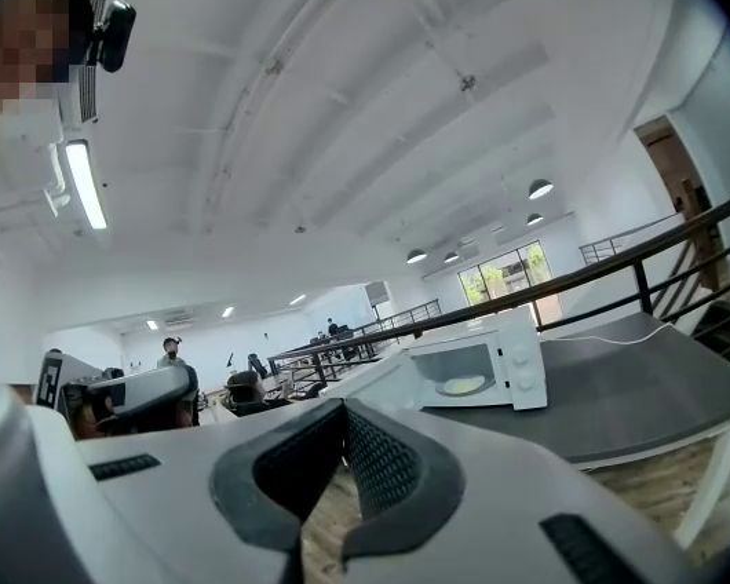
Distance of the surface at (473, 416) relative to the surface at (357, 119)? Round it. Reply in plain English.
Straight-line distance, the surface at (357, 119) to the surface at (473, 416): 3.3 metres.
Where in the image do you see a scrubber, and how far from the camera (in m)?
I can't answer that: there isn't a scrubber in the photo.
Does this frame include the plate?
Yes.
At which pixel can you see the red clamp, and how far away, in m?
I can't see the red clamp here.
So how far away from us is the surface at (506, 329) in this picture? Round it. Answer in a sentence.
The image puts the surface at (506, 329) at a depth of 0.5 metres.
